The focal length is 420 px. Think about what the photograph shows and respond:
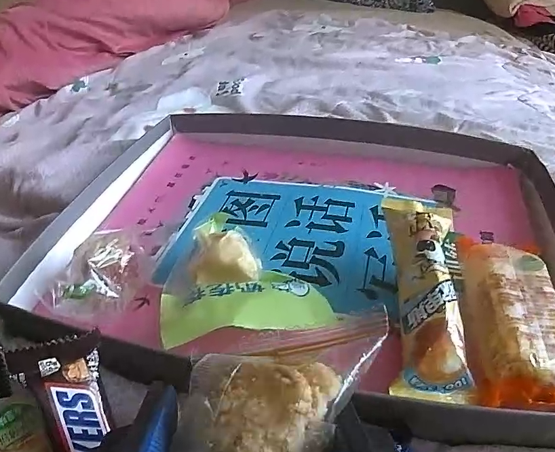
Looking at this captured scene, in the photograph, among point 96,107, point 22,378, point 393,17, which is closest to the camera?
point 22,378

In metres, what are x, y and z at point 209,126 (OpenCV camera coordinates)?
(-0.056, -0.086, 0.347)

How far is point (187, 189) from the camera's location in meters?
0.30

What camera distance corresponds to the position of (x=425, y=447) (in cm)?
13.8

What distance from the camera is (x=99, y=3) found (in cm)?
65.1

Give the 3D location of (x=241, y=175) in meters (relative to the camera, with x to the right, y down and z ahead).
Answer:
(-0.026, -0.038, 0.312)

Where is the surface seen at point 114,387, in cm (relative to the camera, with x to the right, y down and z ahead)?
(-7.1, 6.9, 16.1)

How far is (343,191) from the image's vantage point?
0.28 meters

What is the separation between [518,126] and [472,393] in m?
0.38

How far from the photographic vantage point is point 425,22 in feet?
4.18

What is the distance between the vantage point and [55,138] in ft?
1.34

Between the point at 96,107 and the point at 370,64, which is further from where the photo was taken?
the point at 370,64

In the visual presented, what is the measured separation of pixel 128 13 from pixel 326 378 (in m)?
0.81

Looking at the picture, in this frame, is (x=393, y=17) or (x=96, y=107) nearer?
(x=96, y=107)

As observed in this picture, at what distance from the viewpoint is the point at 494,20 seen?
1515 mm

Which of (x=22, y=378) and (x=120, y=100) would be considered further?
(x=120, y=100)

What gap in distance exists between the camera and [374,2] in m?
1.55

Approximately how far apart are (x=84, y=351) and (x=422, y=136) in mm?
274

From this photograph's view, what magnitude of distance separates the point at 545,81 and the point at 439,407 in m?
0.79

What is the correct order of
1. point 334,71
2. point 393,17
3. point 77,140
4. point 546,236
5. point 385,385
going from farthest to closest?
point 393,17 > point 334,71 > point 77,140 > point 546,236 > point 385,385

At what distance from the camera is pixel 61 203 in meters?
0.27

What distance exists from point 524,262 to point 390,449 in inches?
6.07

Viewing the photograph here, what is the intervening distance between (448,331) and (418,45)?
0.75 meters
